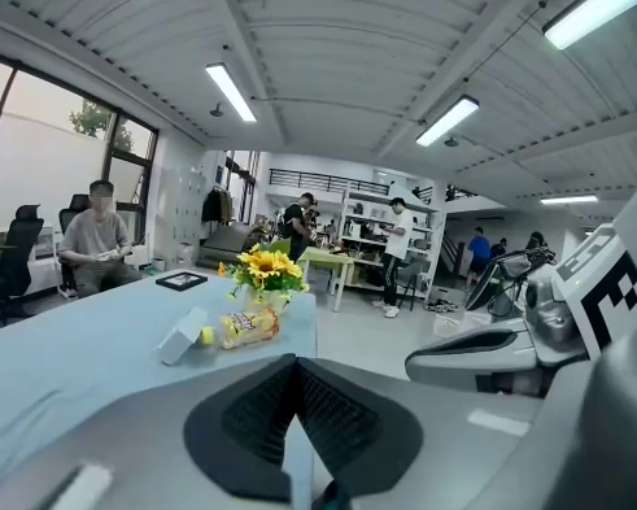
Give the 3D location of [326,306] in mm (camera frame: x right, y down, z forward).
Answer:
(119, 737, 2734)

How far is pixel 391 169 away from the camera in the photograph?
12.623 ft

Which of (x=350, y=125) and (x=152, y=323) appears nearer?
(x=152, y=323)

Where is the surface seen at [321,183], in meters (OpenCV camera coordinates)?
(0.090, -1.829, 4.877)

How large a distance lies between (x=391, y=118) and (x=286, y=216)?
85.67 inches

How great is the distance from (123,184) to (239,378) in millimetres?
3927

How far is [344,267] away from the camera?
2522 millimetres

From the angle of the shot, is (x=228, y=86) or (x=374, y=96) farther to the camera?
(x=374, y=96)

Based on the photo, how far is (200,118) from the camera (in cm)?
289.1

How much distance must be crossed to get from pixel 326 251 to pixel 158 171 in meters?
3.225

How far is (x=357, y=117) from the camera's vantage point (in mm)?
2712

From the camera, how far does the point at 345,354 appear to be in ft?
5.403

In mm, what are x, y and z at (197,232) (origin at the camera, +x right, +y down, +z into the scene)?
(-2450, -469, 3526)

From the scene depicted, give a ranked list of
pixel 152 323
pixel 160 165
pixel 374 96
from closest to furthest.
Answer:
pixel 152 323 → pixel 374 96 → pixel 160 165

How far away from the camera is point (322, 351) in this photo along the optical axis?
1.644m

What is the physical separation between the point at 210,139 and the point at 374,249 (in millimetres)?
4377

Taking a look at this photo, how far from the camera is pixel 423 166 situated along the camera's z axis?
150.28 inches

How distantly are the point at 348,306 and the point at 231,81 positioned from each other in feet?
10.579

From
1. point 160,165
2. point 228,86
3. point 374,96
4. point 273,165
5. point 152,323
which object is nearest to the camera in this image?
point 152,323

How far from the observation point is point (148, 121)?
2.196 meters

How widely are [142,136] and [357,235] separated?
4.274 m

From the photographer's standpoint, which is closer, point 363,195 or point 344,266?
point 344,266

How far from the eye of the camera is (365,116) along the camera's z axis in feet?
8.684
